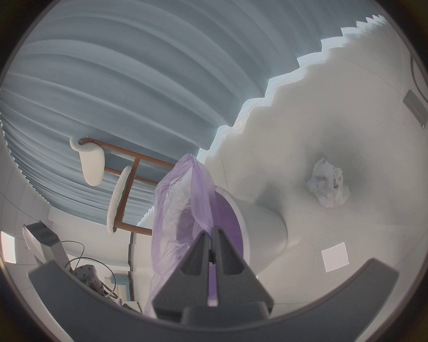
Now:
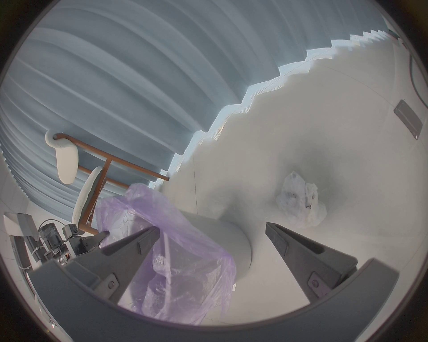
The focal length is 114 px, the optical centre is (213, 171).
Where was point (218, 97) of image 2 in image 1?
[240, 92]
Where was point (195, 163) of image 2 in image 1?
[223, 156]
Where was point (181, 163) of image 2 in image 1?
[206, 158]
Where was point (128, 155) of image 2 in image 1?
[156, 153]
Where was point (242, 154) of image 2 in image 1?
[270, 145]
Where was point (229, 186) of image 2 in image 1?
[261, 175]
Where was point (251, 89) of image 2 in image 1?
[272, 81]
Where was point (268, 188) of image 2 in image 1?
[299, 174]
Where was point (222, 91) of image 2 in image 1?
[244, 85]
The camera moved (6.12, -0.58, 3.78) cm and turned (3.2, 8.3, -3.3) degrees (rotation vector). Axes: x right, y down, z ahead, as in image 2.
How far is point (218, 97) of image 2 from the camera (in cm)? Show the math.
In image 1: (240, 92)
Lens distortion: too large to triangulate
Estimated depth ≈ 52.5 cm
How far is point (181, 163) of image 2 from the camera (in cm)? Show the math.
In image 1: (206, 158)
Lens distortion: small
With the camera's turn undone = (206, 158) rotated by (-3.2, -8.3, 3.3) degrees = (190, 163)
Parallax in x = 190 - 181 = 9 px, too small to triangulate
Estimated depth ≈ 73.9 cm
